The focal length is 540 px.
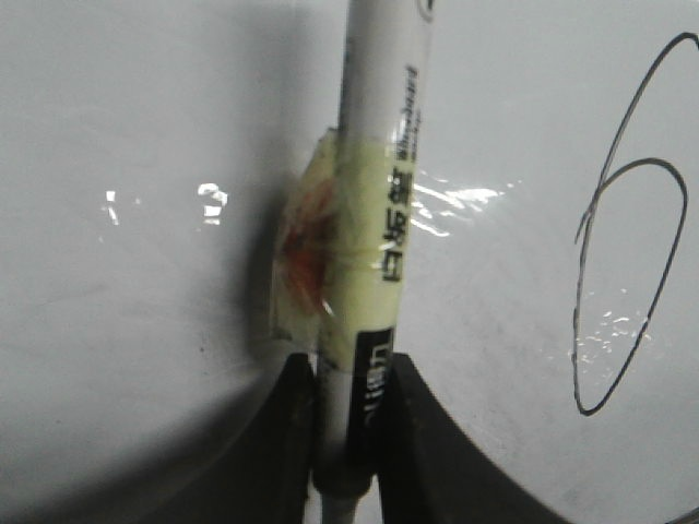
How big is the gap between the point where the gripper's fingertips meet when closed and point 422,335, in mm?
41

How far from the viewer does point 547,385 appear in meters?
0.178

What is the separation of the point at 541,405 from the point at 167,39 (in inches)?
6.04

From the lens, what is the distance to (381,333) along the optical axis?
0.272 feet

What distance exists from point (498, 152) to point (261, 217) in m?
0.073

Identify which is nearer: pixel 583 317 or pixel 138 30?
pixel 138 30

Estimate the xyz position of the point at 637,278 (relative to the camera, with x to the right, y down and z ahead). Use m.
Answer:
(0.101, 0.014, 0.192)

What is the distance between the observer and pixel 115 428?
11.7 centimetres

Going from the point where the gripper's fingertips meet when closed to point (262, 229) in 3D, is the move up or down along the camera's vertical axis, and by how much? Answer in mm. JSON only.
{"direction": "up", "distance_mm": 35}

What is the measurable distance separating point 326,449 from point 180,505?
0.030m

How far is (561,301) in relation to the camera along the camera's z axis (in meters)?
0.176

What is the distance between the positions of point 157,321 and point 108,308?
0.41 inches

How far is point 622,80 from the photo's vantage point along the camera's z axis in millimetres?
174

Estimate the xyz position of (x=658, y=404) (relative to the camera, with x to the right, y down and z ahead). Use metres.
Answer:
(0.118, 0.063, 0.209)

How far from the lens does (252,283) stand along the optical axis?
0.126 meters

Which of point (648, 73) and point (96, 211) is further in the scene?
point (648, 73)

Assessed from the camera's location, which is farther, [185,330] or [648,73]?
[648,73]

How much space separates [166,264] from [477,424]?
0.106 metres

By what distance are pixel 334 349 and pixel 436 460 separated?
0.021 m

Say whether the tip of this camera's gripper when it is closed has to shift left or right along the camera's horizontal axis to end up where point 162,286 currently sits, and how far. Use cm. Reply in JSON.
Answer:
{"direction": "left", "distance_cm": 4.0}

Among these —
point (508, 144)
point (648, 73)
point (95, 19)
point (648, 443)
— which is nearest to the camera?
point (95, 19)

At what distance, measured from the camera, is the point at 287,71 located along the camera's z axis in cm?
12.3

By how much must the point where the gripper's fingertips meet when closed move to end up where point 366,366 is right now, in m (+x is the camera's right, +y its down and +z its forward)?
(0.003, -0.013, -0.033)

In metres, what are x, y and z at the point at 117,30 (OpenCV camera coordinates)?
(-0.046, -0.041, 0.106)

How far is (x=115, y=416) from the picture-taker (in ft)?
0.382

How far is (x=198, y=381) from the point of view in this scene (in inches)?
4.86

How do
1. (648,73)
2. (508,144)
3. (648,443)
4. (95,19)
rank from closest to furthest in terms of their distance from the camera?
(95,19) → (508,144) → (648,73) → (648,443)
